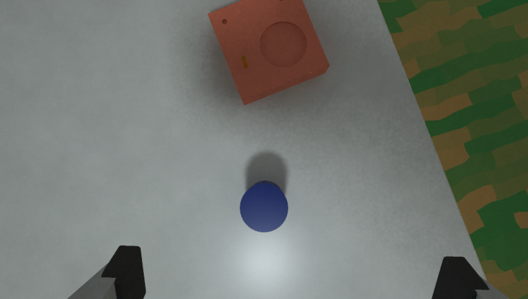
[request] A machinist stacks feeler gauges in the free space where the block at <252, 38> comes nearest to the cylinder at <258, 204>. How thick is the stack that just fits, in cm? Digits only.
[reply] 8.1
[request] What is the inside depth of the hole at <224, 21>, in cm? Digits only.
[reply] 0.4
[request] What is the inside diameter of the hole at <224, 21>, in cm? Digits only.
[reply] 0.5
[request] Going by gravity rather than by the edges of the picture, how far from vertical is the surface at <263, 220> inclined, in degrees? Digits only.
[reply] 90
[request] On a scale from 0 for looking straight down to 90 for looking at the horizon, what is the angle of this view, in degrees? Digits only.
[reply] 4
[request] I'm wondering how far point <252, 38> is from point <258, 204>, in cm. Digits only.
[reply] 16.2
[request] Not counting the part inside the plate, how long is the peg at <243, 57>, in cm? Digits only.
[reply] 2.4
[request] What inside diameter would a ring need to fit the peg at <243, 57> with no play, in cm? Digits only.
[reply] 0.4
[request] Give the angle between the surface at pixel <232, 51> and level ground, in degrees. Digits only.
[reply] 0
